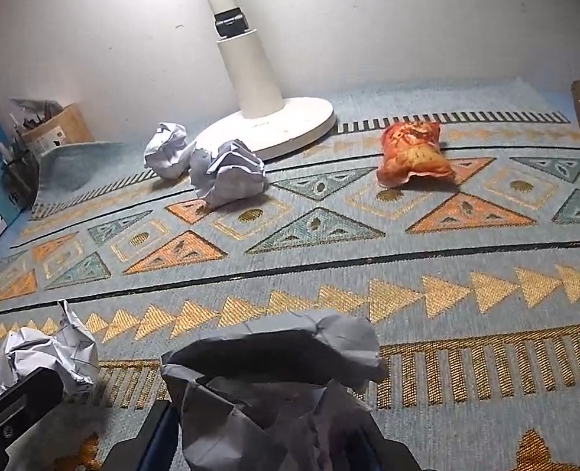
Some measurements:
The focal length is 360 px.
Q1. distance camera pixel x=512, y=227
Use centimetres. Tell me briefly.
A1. 19.1 centimetres, roughly.

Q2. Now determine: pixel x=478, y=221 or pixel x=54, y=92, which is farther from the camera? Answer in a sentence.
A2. Pixel x=54, y=92 is farther.

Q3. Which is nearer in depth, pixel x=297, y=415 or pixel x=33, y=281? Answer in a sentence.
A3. Pixel x=297, y=415 is closer.

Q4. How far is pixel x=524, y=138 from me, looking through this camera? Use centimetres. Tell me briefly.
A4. Roughly 27.6 centimetres from the viewpoint.

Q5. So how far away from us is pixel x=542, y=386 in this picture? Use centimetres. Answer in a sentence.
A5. I'd say 11.3 centimetres.

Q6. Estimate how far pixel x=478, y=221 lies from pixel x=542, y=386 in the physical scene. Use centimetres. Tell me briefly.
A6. About 11.1 centimetres.

